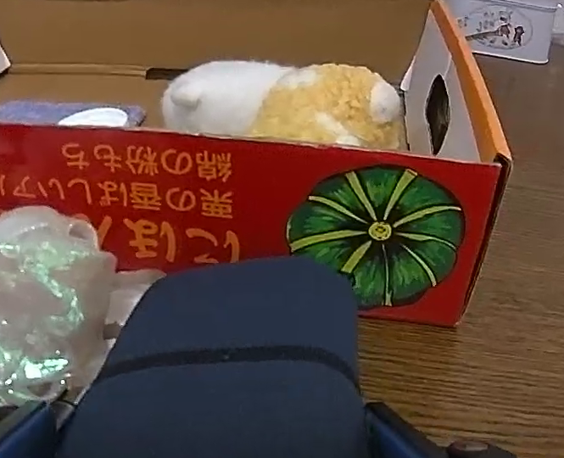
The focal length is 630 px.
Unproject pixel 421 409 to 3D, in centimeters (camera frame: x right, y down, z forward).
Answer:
(4.7, 5.8, 19.8)

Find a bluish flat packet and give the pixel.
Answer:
[63, 110]

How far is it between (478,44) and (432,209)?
0.367 m

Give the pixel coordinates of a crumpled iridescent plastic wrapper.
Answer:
(10, 306)

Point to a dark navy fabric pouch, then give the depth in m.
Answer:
(232, 399), 0.122 m

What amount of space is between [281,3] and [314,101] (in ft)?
0.522

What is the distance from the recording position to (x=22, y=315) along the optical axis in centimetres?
16.0

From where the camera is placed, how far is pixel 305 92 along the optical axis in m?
0.262

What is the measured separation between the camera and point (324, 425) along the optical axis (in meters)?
0.118

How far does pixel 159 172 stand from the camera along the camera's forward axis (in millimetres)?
205

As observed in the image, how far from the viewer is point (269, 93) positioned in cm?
27.0

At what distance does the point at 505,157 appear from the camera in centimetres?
19.1

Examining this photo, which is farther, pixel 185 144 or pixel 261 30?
pixel 261 30

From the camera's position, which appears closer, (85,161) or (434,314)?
(85,161)

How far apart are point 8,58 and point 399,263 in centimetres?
35.2

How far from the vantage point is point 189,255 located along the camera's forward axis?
22.4 centimetres

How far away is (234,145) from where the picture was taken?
195 millimetres

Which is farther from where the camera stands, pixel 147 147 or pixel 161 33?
pixel 161 33

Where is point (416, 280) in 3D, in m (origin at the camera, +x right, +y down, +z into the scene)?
(0.047, 0.017, 0.216)
